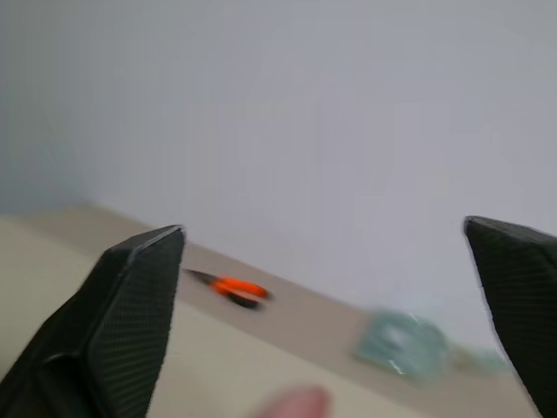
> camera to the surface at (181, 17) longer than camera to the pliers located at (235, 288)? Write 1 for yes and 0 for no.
1
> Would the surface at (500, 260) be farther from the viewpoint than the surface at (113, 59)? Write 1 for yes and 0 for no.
0
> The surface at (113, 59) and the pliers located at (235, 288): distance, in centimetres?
56.1 centimeters
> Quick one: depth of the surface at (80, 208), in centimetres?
90.9 centimeters
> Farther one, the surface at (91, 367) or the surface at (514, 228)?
the surface at (514, 228)
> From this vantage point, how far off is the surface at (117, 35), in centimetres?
81.7 centimeters
